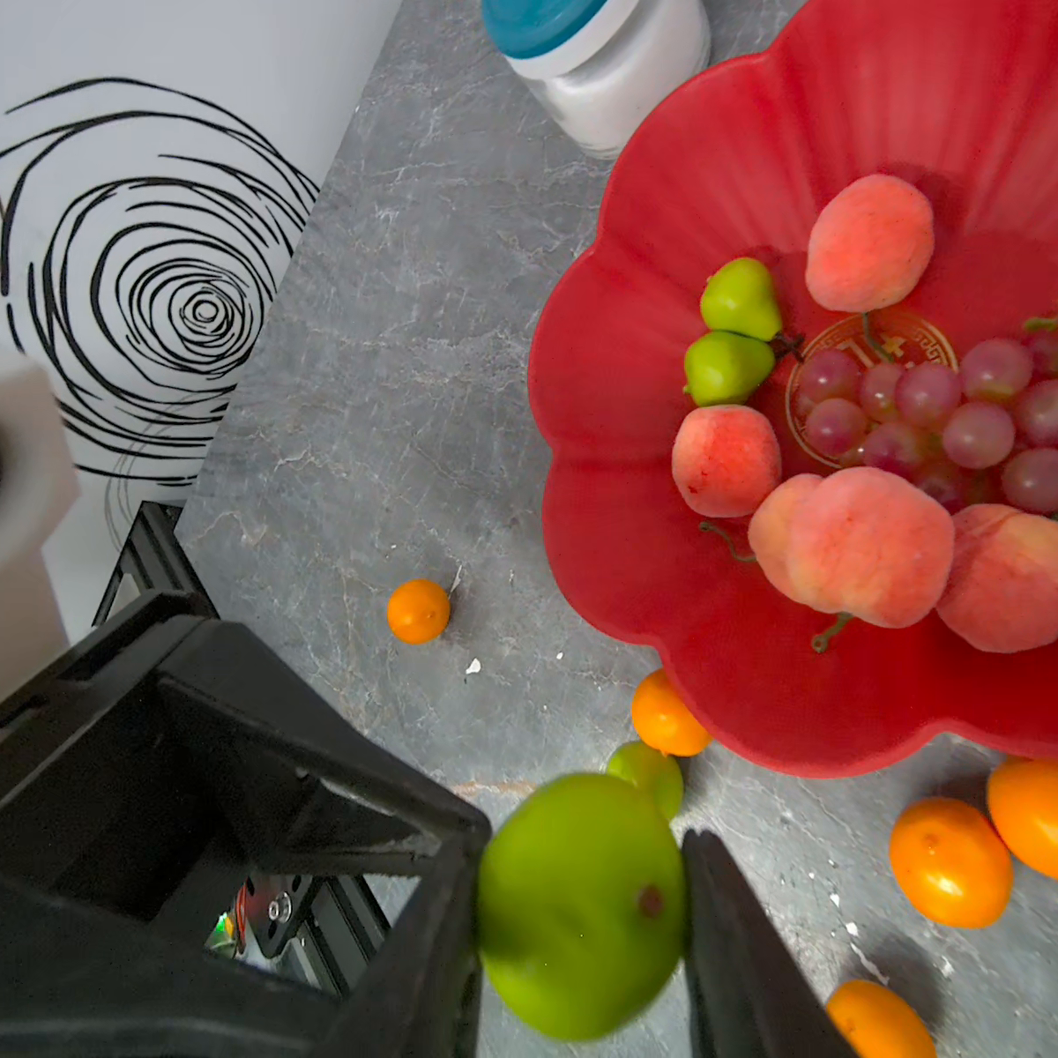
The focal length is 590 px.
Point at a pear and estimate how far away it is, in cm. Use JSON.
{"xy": [577, 945], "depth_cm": 7.3}
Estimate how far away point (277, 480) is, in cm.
45.6
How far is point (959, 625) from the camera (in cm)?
16.5
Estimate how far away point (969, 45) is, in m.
0.196
